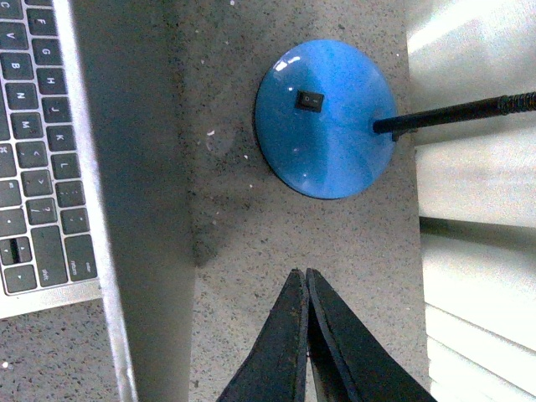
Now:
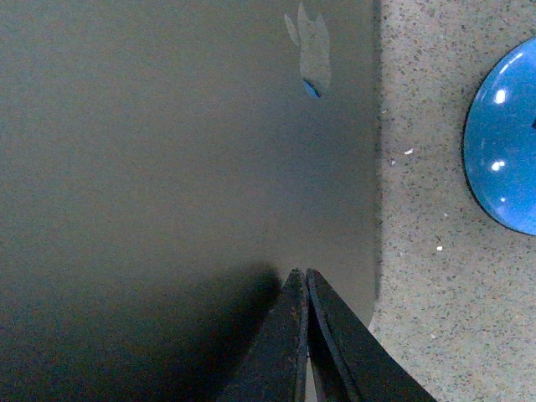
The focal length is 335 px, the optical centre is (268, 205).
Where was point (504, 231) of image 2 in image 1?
[301, 197]
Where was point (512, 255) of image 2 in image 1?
[312, 217]
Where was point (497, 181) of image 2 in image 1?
[282, 153]
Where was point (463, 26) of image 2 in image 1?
[242, 35]
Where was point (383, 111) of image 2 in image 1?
[184, 99]
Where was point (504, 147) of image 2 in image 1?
[282, 125]
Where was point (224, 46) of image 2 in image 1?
out of view
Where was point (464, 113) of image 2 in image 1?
[253, 101]
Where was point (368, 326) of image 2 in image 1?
[191, 289]
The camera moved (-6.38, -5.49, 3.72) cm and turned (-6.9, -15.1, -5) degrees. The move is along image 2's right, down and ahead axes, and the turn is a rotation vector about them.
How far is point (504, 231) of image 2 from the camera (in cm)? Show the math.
In image 1: (301, 197)
Lens distortion: small
With the camera's turn undone = (301, 197) rotated by (6.9, 15.1, 5) degrees = (398, 161)
Disparity in x = 398 - 504 = -106 px
Pixels from centre = 398 - 268 = 130 px
Depth = (focal length * move right - pixels from centre * move ahead) / disparity = (335 * (-6.38) - 130 * 3.72) / (-106) = (-2137.3 - 483.6) / (-106) = -2620.9 / (-106) = 24.7 cm
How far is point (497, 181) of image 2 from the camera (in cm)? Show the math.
In image 1: (282, 153)
Lens distortion: small
With the camera's turn undone = (282, 153) rotated by (6.9, 15.1, 5) degrees = (382, 112)
Disparity in x = 382 - 497 = -115 px
Pixels from centre = 382 - 268 = 114 px
Depth = (focal length * move right - pixels from centre * move ahead) / disparity = (335 * (-6.38) - 114 * 3.72) / (-115) = (-2137.3 - 424.08) / (-115) = -2561.38 / (-115) = 22.3 cm
